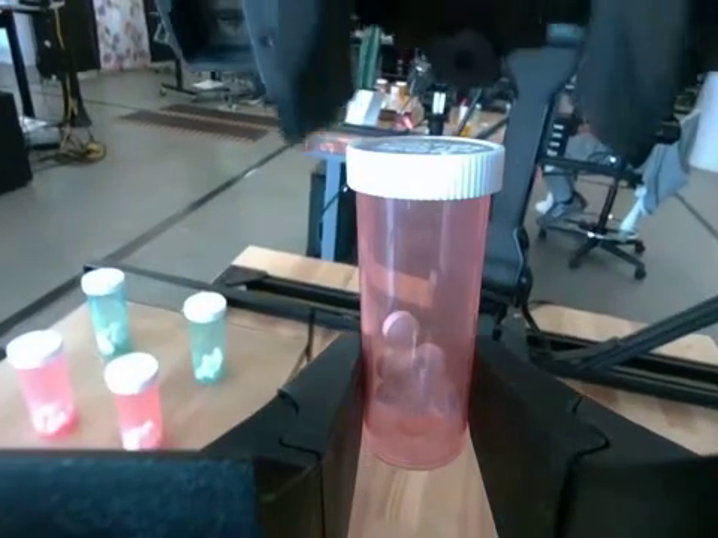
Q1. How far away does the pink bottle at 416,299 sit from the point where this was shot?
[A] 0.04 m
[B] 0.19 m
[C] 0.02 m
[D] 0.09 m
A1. D

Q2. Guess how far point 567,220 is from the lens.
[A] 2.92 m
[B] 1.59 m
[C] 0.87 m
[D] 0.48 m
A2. A

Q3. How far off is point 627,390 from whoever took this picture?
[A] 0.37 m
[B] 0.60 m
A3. B

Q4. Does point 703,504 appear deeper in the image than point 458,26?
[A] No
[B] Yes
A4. A

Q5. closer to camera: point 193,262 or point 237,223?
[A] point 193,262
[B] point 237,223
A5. A

